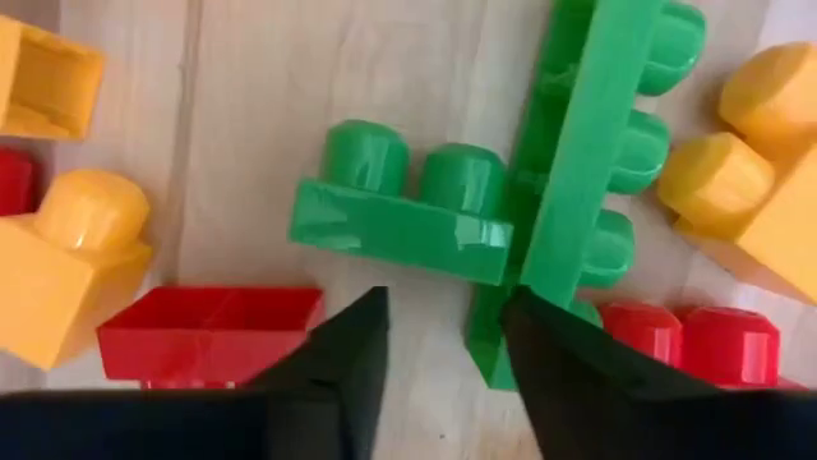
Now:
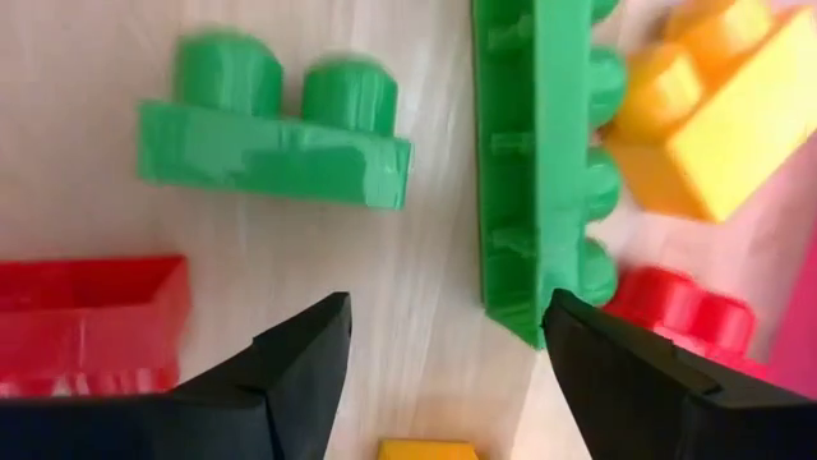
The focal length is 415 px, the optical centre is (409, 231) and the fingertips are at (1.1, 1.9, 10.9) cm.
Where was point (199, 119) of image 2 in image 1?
[340, 195]
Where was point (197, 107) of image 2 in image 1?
[338, 186]
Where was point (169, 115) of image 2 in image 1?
[317, 190]
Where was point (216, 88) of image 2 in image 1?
[354, 171]
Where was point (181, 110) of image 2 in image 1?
[327, 187]
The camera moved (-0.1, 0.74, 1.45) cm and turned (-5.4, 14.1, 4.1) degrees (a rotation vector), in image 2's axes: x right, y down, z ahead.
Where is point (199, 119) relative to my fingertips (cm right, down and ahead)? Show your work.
In image 1: (340, 195)
Lens distortion: small
With the camera's turn undone = (340, 195) rotated by (5.4, -14.1, -4.1) degrees = (222, 160)
Disparity in y = 160 - 119 = 41 px
Pixels from centre = 160 - 231 = -71 px
Depth = (focal length * move down - pixels from centre * move ahead) / disparity = (415 * 0.74 - (-71) * 1.45) / 41 = (307.1 - (-102.95)) / 41 = 410.05 / 41 = 10.0 cm
Right of the camera = (x - centre x) * depth / focal length = (199 - 409) * 10.0 / 415 = -5.1 cm
Down from the camera = (y - centre y) * depth / focal length = (119 - 231) * 10.0 / 415 = -2.7 cm
Offset = (right, down, depth) - fingertips = (-5.1, -2.7, 10.0) - (1.1, 1.9, 10.9) = (-6.2, -4.6, -0.9) cm
Would closing now pinch that exact spot? no
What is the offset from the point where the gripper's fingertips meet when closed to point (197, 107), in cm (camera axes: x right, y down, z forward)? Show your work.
In image 1: (338, 186)
Lens distortion: small
With the camera's turn undone = (338, 186) rotated by (5.4, -14.1, -4.1) degrees = (219, 150)
Disparity in y = 150 - 107 = 43 px
Pixels from centre = 150 - 231 = -81 px
Depth = (focal length * move down - pixels from centre * move ahead) / disparity = (415 * 0.74 - (-81) * 1.45) / 43 = (307.1 - (-117.45)) / 43 = 424.55 / 43 = 9.9 cm
Right of the camera = (x - centre x) * depth / focal length = (197 - 409) * 9.9 / 415 = -5.1 cm
Down from the camera = (y - centre y) * depth / focal length = (107 - 231) * 9.9 / 415 = -3.0 cm
Offset = (right, down, depth) - fingertips = (-5.1, -3.0, 9.9) - (1.1, 1.9, 10.9) = (-6.2, -4.9, -1.0) cm
Would closing now pinch that exact spot? no
